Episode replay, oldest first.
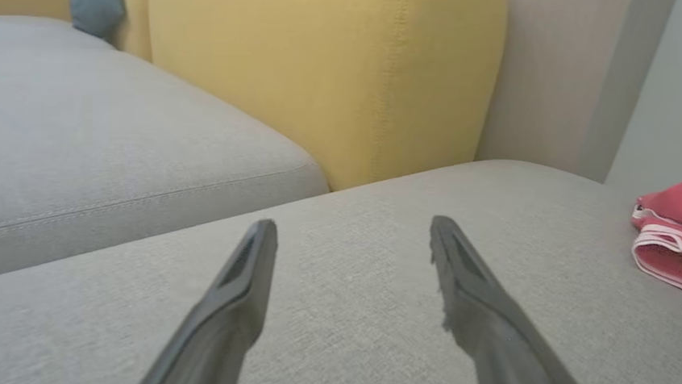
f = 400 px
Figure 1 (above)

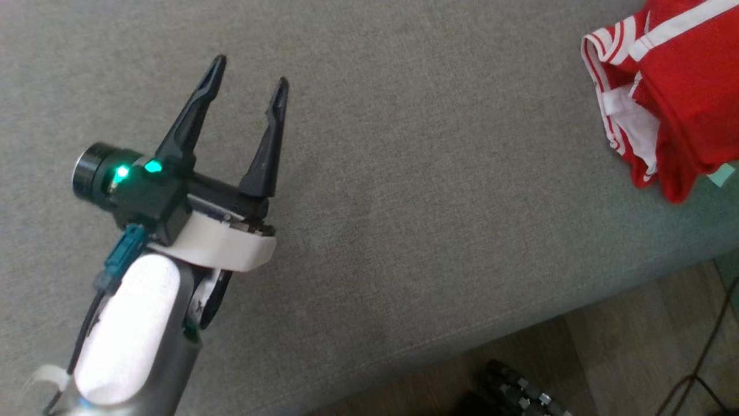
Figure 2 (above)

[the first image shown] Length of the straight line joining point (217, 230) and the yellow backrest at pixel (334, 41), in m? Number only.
0.402
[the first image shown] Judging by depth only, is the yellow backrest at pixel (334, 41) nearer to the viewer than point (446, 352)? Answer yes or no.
No.
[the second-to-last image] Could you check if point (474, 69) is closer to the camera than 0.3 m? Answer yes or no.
No.
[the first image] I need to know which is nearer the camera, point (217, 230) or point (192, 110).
point (217, 230)
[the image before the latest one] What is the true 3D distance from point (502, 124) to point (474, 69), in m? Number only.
0.155
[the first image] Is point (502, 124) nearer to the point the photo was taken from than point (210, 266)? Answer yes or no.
No.
